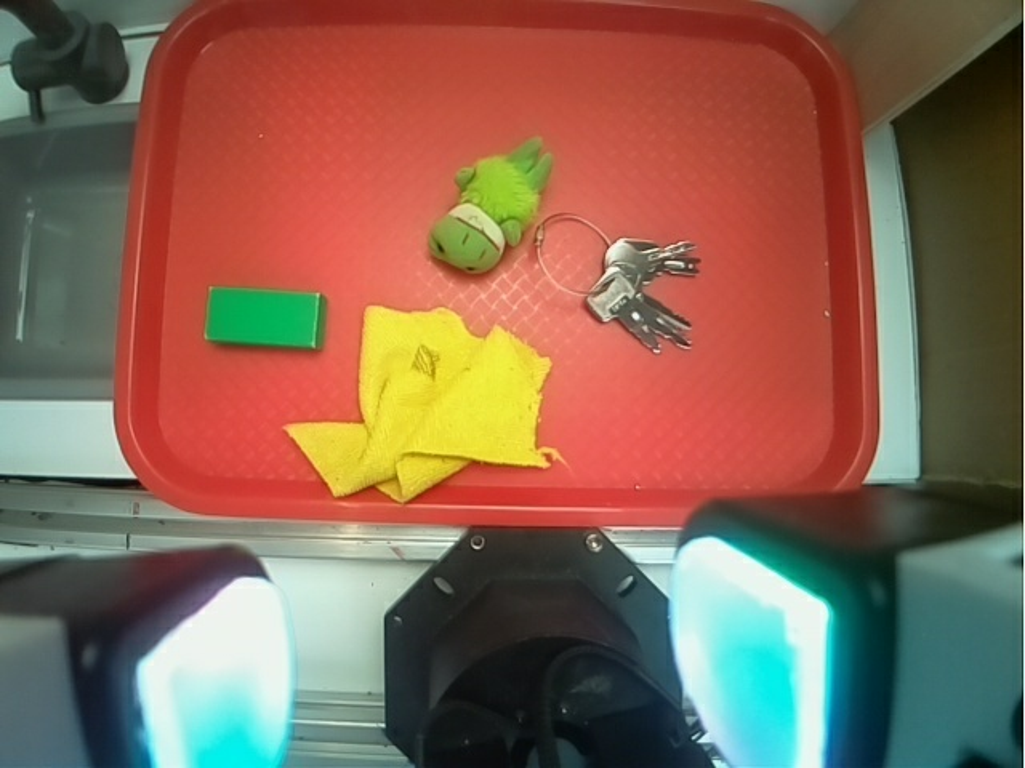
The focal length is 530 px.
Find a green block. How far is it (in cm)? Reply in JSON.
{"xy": [265, 316], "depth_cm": 27.2}
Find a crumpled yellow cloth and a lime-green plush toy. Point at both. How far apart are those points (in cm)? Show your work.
Crumpled yellow cloth: pixel (431, 400), depth ≈ 26.9 cm
Lime-green plush toy: pixel (489, 207), depth ≈ 25.6 cm
Difference across the image ≈ 9.9 cm
Depth difference = 26.9 − 25.6 = 1.3 cm
Total distance = √(difference across the image² + depth difference²) = √(9.9² + 1.3²) = 10.0 cm
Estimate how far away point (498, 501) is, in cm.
27.2
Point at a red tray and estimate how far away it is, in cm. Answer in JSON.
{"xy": [769, 432], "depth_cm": 28.7}
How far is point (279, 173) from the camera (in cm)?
29.1
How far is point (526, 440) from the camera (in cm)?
27.3
